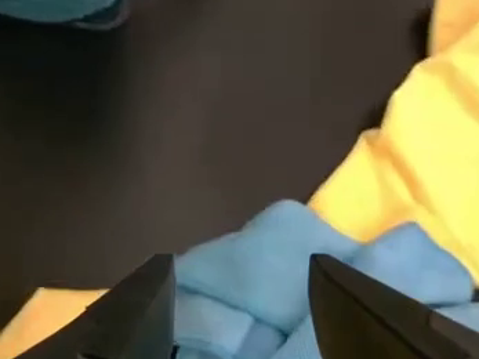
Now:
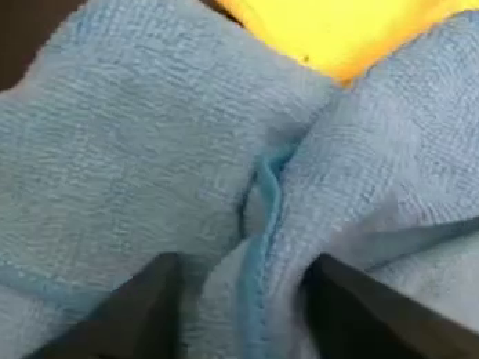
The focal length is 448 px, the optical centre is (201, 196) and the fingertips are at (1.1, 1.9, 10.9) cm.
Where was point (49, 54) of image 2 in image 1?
[254, 223]
